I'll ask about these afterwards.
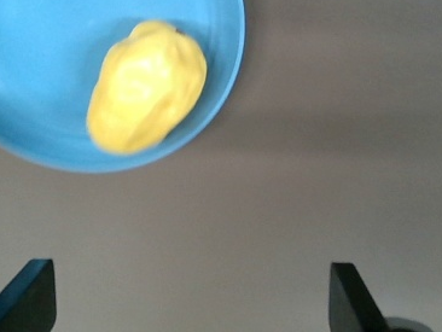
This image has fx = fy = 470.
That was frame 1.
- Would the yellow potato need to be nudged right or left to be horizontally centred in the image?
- Right.
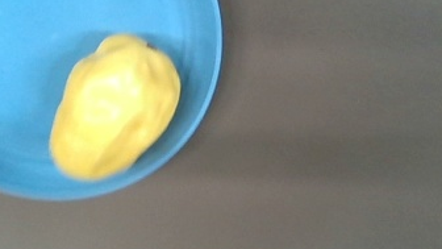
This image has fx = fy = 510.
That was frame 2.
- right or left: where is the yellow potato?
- Left.
